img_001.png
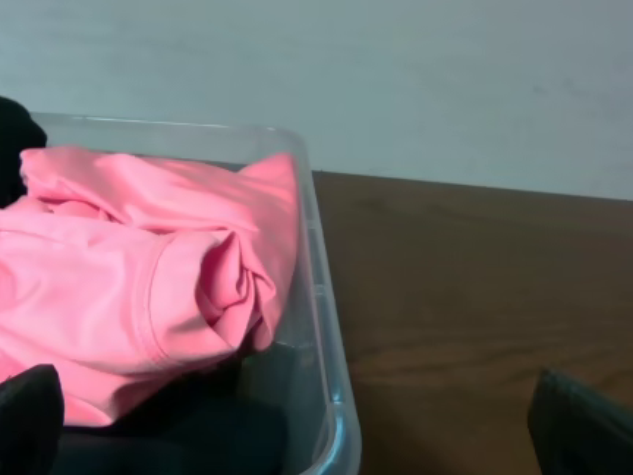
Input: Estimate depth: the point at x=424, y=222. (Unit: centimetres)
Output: Depth: 53.7 centimeters.
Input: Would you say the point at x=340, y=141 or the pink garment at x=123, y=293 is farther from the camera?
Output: The point at x=340, y=141.
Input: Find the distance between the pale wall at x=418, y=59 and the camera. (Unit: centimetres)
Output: It's about 55.0 centimeters away.
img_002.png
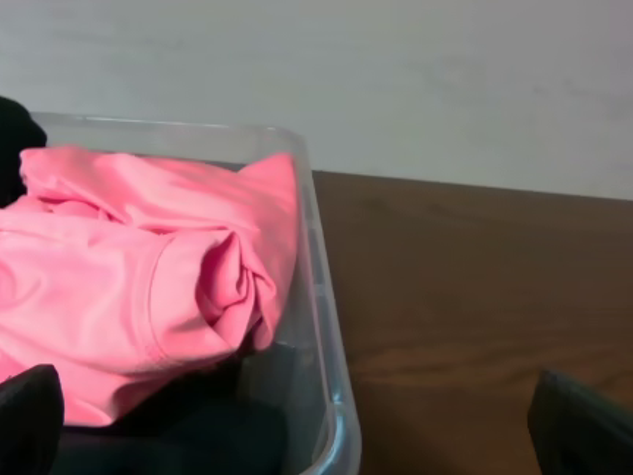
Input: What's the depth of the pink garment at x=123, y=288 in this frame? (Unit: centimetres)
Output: About 16.0 centimeters from the camera.
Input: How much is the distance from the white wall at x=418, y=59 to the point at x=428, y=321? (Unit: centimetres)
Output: ~31.8 centimeters
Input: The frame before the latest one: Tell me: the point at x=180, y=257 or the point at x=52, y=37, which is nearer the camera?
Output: Going with the point at x=180, y=257.
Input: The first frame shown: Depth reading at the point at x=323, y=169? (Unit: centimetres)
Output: The depth is 61.5 centimeters.
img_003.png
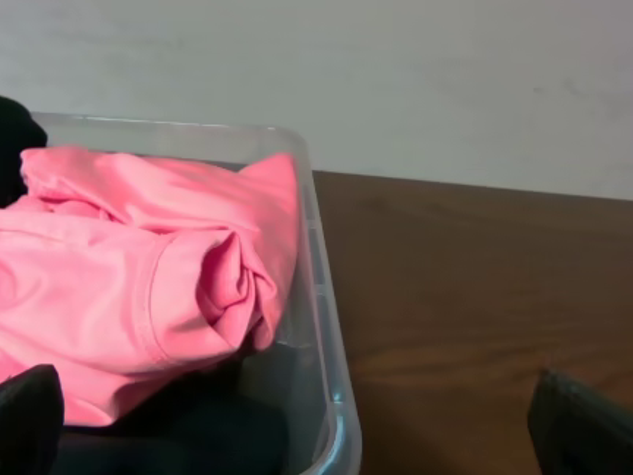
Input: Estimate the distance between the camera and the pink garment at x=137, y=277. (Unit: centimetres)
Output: Around 16.2 centimeters.
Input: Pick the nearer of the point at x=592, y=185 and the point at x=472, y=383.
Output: It's the point at x=472, y=383.
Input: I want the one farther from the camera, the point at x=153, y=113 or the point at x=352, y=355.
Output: It would be the point at x=153, y=113.
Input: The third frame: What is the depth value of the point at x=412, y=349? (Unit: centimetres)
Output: 36.0 centimeters from the camera.
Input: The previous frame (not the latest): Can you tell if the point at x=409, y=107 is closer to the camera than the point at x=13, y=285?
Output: no
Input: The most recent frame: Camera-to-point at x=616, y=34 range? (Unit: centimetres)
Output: Somewhere near 54.6 centimeters.
